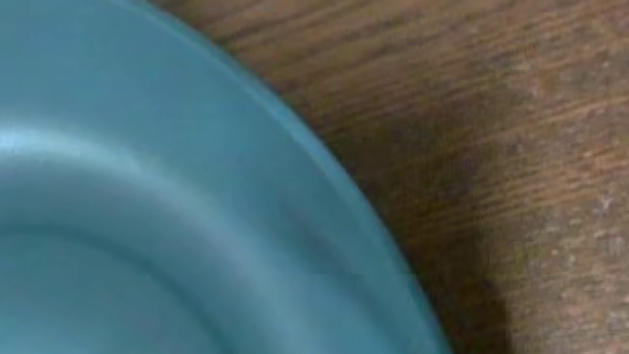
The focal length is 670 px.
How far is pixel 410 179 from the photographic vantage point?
133 millimetres

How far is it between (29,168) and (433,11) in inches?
3.46

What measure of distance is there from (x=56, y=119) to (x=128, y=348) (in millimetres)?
49

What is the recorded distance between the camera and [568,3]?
0.432 ft

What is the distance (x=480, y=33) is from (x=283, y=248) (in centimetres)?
5.7

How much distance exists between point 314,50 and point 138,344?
7.1 cm

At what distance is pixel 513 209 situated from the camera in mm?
129

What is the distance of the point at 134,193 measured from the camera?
0.435 ft

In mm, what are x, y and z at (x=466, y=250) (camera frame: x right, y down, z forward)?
(29, 14, 129)

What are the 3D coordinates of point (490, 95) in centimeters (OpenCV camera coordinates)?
(3.4, -1.5, 13.2)

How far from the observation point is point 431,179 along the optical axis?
0.13m

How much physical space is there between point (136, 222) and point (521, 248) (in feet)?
0.25

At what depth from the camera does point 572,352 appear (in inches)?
4.84

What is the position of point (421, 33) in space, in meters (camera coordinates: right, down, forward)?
(0.021, -0.028, 0.137)

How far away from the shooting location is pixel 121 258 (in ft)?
0.45

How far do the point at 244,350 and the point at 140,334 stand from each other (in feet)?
0.08

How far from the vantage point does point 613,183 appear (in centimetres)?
12.6

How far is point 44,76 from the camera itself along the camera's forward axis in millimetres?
125
